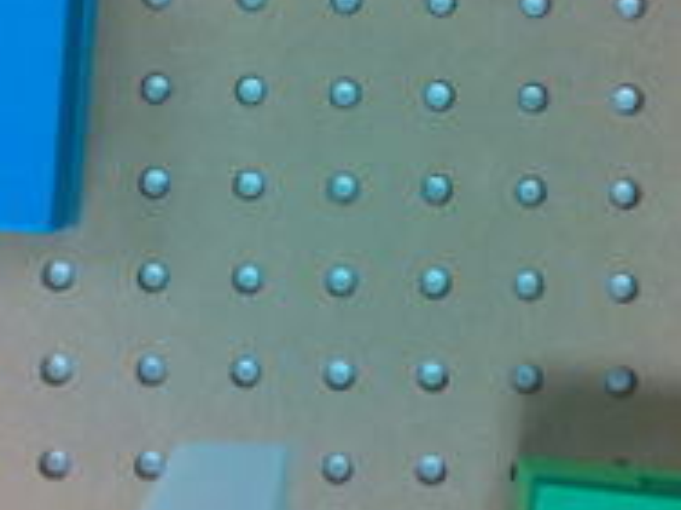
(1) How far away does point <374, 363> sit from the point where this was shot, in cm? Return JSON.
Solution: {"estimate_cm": 30.3}
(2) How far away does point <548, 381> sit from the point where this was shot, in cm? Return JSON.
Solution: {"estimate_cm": 30.4}
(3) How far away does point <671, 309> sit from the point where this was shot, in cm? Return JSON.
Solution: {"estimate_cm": 30.3}
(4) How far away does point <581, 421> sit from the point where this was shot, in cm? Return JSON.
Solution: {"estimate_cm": 30.5}
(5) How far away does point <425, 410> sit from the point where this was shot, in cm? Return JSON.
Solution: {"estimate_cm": 30.4}
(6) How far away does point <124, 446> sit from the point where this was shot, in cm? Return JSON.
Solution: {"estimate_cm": 30.5}
